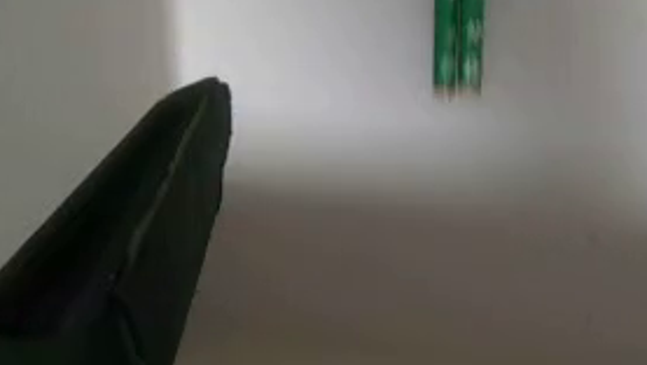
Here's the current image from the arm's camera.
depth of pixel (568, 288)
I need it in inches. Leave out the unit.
10.4

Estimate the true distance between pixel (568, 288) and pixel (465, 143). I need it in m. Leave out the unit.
0.064

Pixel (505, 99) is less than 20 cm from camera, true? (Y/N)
N

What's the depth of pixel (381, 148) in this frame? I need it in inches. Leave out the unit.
10.4

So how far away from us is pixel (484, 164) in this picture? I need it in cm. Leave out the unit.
25.8

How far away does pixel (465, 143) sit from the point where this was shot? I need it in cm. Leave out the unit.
25.7

